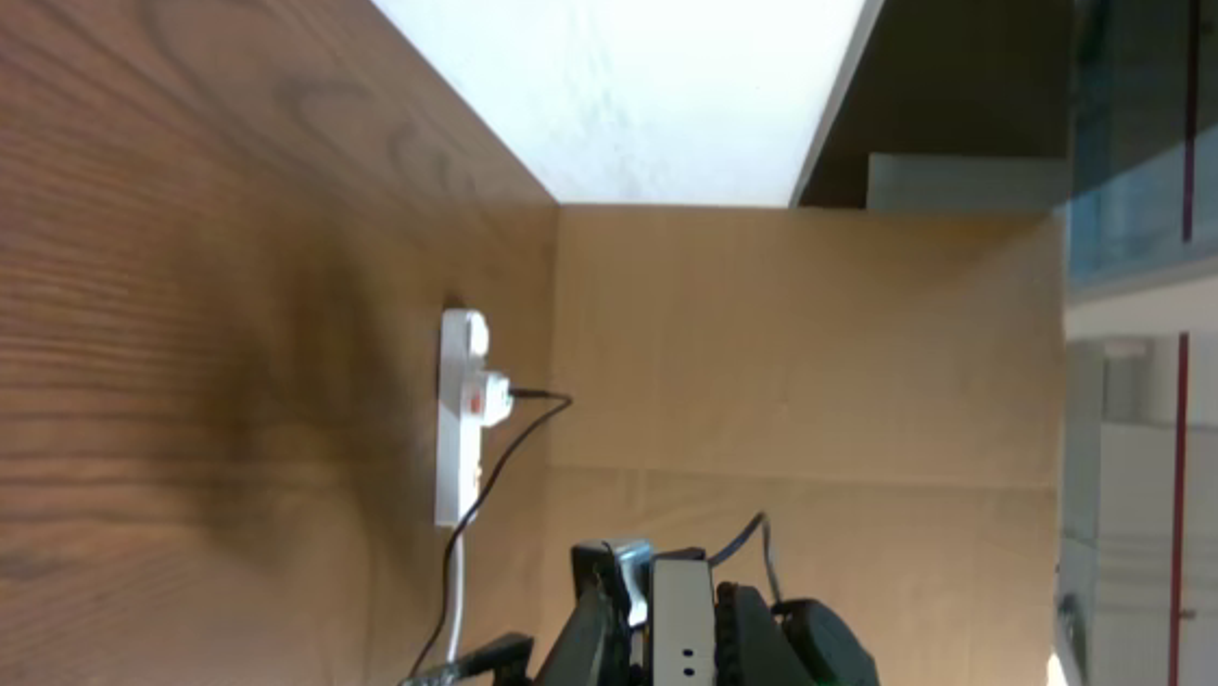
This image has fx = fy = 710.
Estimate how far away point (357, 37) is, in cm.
49.6
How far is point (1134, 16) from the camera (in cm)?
266.7
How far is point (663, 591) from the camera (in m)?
0.091
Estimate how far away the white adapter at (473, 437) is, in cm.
70.3
